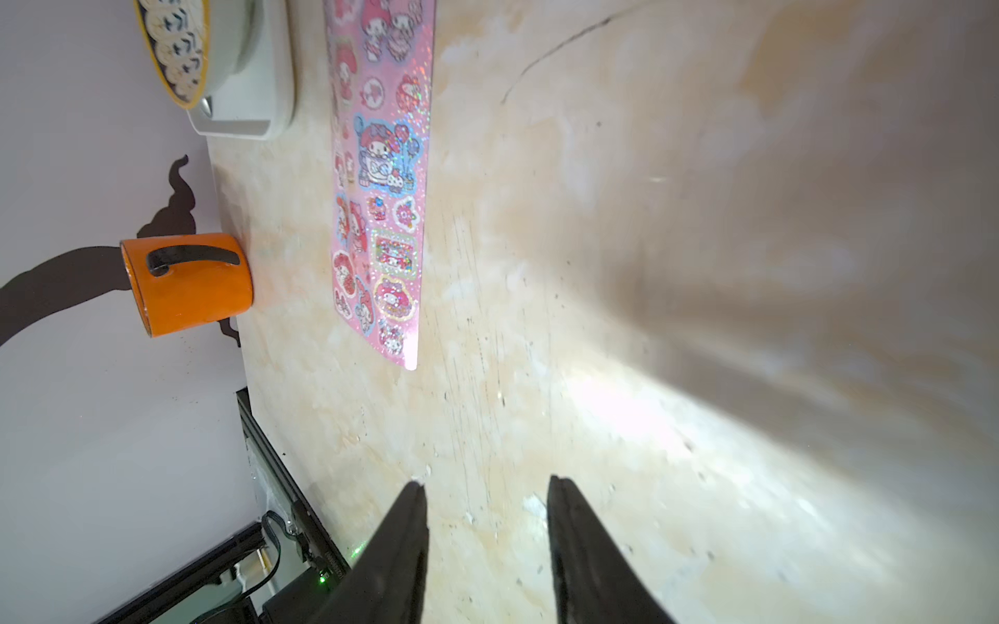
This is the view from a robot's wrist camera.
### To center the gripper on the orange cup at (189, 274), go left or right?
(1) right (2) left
2

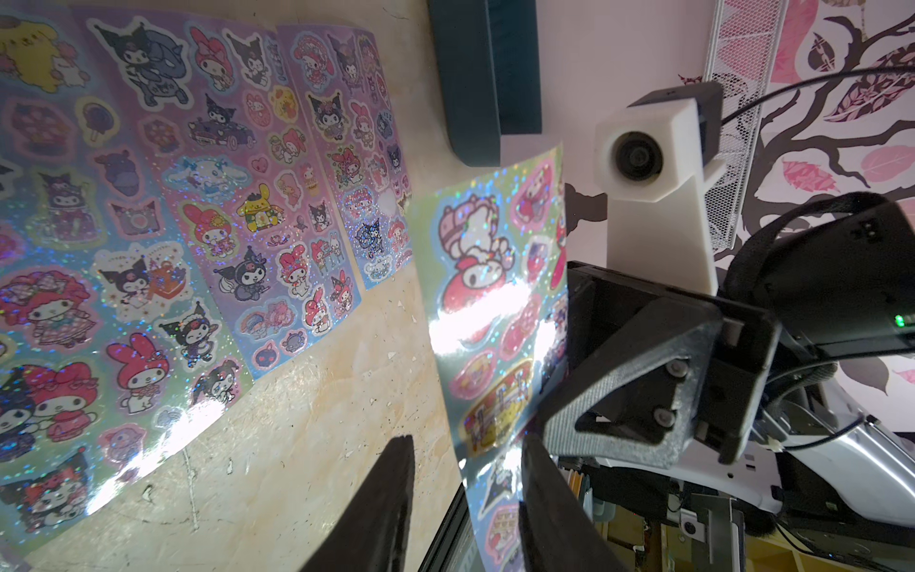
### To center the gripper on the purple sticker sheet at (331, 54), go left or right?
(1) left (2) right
1

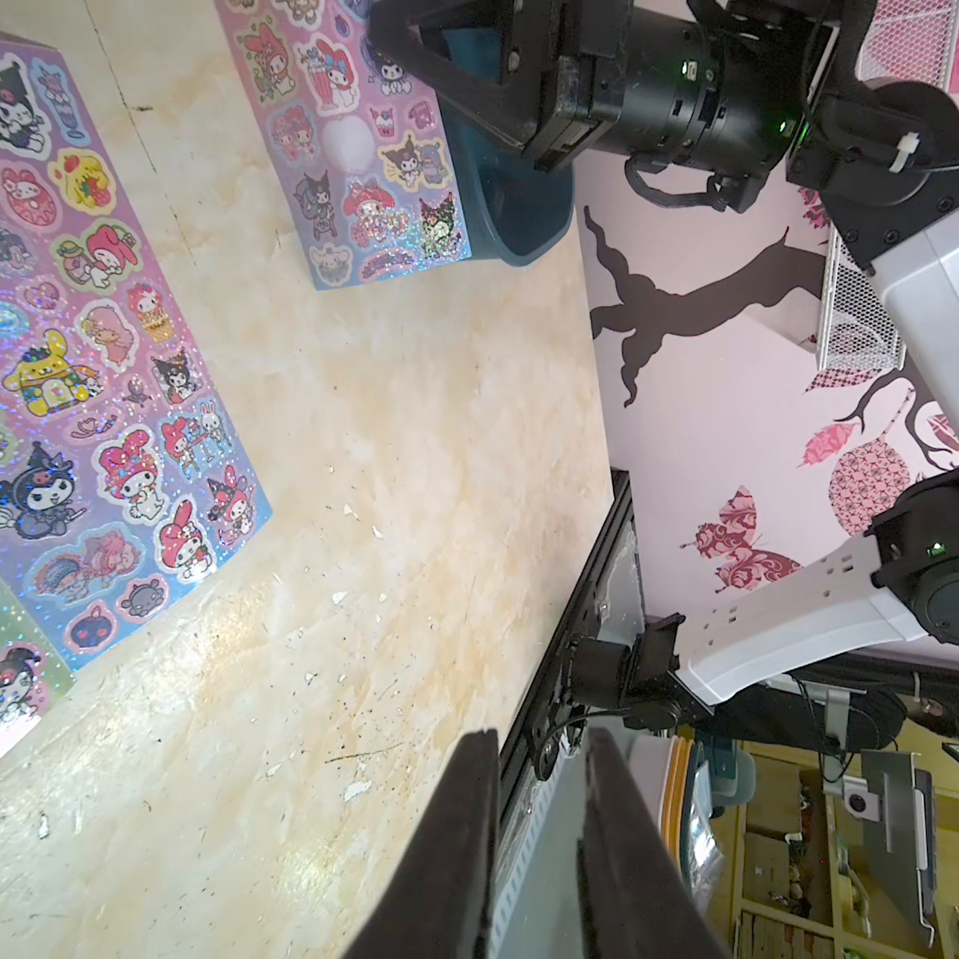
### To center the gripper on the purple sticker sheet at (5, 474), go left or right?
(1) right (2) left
2

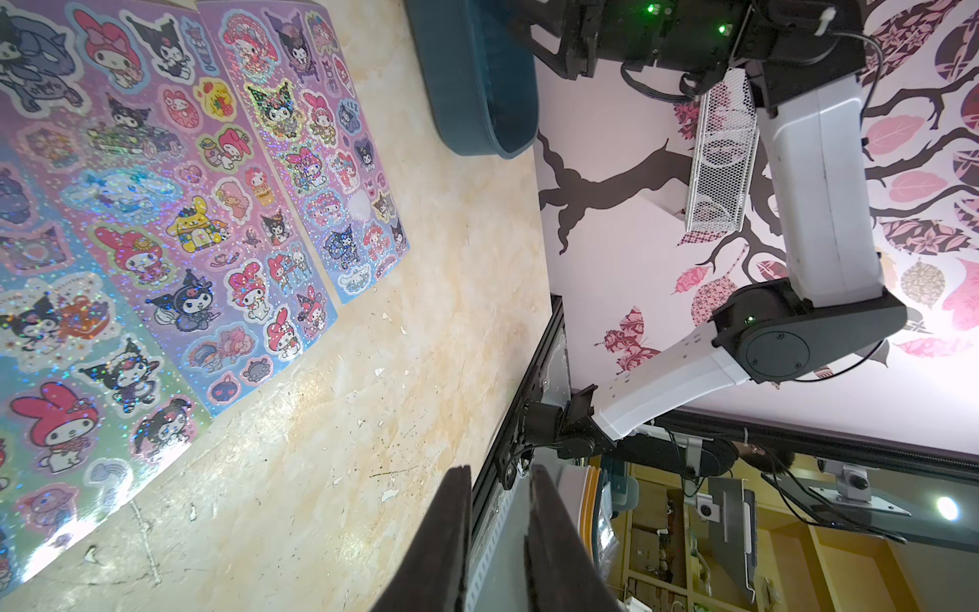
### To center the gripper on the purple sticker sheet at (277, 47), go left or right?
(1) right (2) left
2

